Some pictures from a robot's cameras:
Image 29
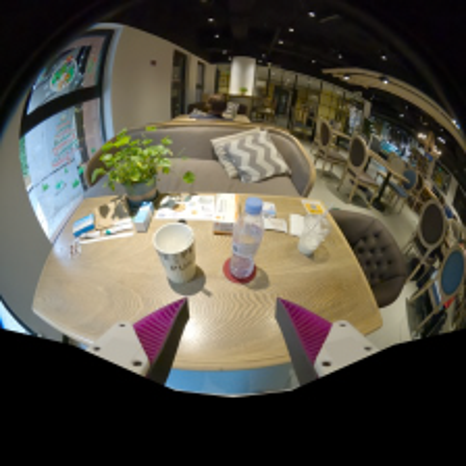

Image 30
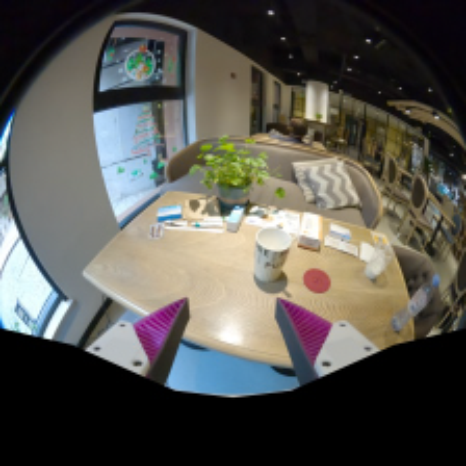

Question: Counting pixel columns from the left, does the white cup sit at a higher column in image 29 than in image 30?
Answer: no

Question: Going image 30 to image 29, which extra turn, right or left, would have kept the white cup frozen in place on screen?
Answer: left

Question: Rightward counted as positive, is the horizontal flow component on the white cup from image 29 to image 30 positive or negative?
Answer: positive

